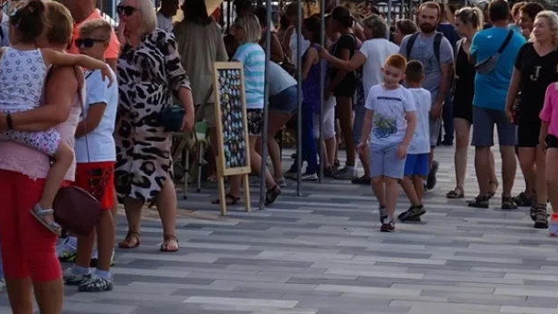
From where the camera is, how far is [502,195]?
13992 millimetres

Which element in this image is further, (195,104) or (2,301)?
(195,104)

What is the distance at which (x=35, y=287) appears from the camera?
668 cm

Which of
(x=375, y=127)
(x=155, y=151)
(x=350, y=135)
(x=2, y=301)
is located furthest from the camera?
(x=350, y=135)

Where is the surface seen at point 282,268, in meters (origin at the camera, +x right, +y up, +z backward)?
(0.02, -0.74, -9.93)

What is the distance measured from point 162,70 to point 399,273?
2.03m

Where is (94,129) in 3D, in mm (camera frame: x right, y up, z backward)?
(-1004, 151, -8121)

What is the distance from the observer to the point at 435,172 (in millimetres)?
15824

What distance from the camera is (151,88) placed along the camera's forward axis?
31.5ft

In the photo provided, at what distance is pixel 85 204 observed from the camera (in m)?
6.71

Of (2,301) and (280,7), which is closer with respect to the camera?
(2,301)

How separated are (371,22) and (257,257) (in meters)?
5.97

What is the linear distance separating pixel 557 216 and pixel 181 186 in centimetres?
432

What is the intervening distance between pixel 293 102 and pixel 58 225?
770 centimetres

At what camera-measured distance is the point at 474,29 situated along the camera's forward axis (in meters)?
14.8

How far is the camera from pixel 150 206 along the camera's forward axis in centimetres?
1253

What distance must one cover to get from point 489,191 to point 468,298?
203 inches

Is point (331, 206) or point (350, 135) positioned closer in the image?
point (331, 206)

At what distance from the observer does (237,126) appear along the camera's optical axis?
12789mm

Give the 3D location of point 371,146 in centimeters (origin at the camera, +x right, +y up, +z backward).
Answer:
(72, 8, -1184)

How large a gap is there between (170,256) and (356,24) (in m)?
9.46

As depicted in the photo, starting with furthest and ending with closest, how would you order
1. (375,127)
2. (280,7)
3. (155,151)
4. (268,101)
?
1. (280,7)
2. (268,101)
3. (375,127)
4. (155,151)

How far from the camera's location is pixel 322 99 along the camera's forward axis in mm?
15782
